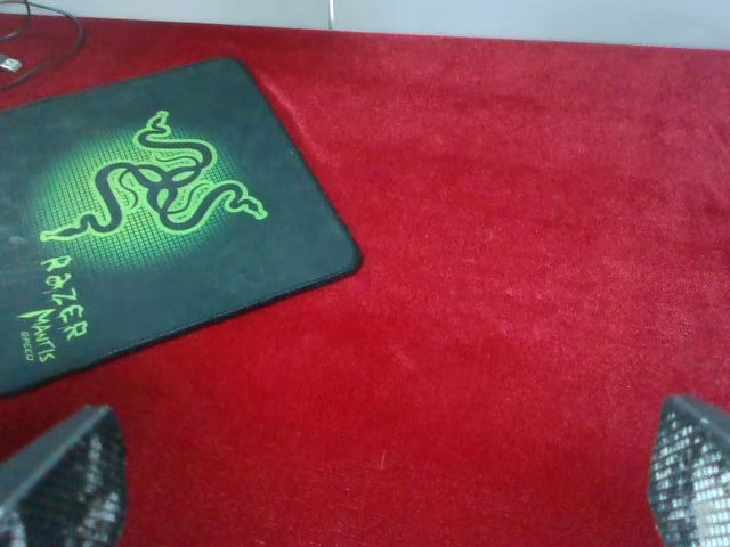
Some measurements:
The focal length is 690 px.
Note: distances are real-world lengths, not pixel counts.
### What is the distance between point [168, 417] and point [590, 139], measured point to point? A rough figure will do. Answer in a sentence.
The distance is about 381 mm.

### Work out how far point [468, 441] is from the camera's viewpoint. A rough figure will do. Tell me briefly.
Roughly 393 mm.

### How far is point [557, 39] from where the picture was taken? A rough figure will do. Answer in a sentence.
Its depth is about 642 mm.

